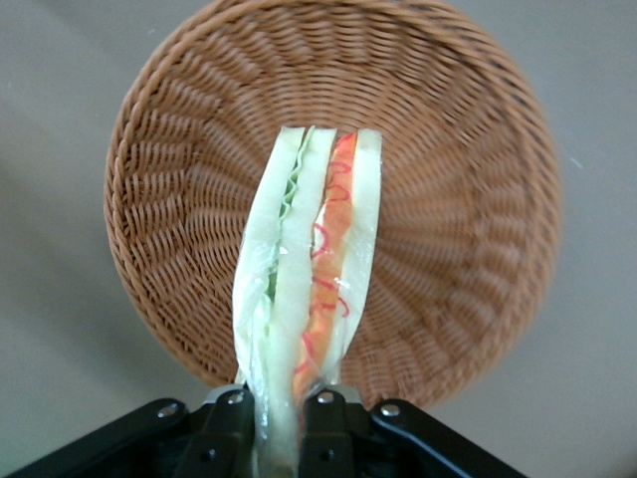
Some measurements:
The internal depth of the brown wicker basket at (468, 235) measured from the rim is 47 millimetres.
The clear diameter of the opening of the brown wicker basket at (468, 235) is 272 millimetres.
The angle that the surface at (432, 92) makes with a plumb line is 29°.
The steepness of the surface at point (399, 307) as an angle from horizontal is 1°.
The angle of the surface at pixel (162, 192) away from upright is 28°.
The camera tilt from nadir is 16°.
